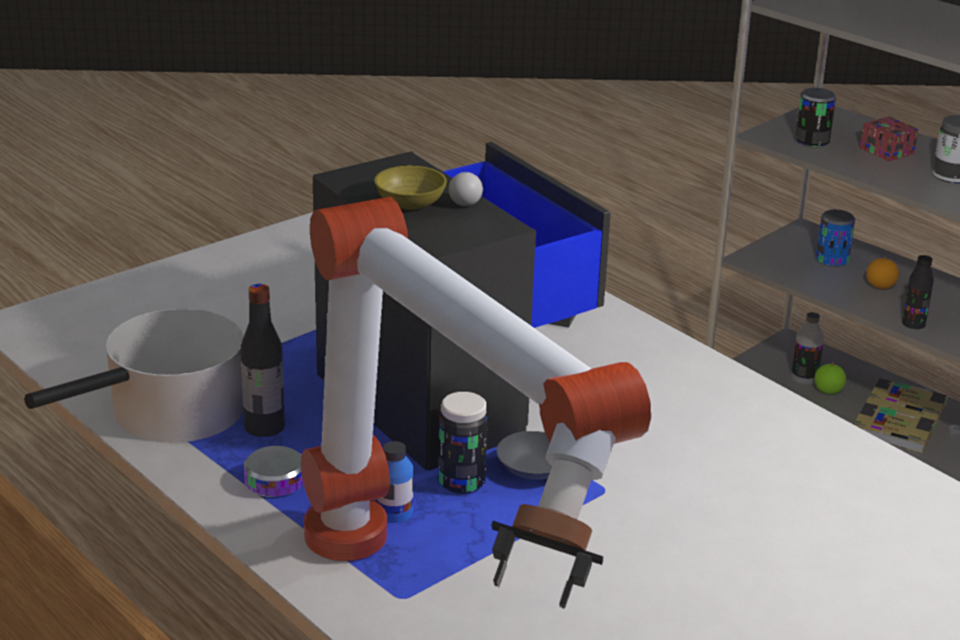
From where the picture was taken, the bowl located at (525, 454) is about 8.0 feet away.
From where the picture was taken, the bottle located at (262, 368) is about 7.9 feet away.
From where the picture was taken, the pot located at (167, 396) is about 7.9 feet away.
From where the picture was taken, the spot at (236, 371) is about 8.0 feet away.
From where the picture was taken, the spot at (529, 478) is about 7.7 feet away.
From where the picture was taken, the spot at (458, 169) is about 8.5 feet away.
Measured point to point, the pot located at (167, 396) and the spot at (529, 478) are 1.7 feet apart.
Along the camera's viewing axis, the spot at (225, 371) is 8.0 feet out.
